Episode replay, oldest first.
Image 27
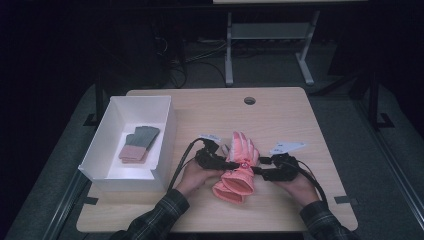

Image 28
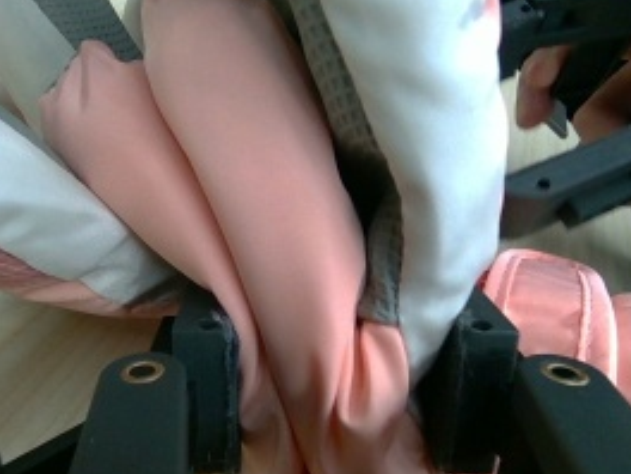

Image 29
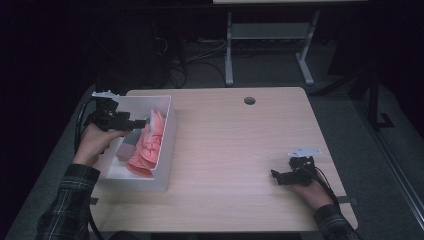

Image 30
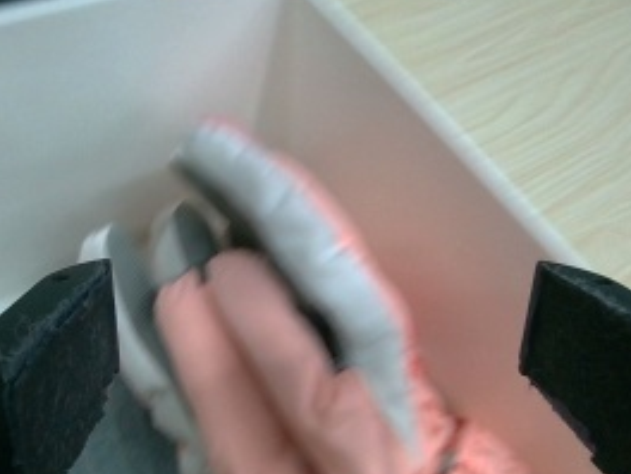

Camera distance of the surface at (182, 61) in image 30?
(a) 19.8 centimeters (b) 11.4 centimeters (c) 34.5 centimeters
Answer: a
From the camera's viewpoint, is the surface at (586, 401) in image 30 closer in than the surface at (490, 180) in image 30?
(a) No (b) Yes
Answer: b
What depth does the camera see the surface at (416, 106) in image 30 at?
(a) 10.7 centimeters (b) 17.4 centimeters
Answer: b
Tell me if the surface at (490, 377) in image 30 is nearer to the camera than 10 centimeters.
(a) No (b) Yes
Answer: a
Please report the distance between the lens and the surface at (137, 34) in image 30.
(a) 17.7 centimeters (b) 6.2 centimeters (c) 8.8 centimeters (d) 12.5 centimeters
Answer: a
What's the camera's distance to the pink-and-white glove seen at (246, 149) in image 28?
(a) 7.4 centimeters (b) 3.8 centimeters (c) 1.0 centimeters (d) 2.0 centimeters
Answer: a
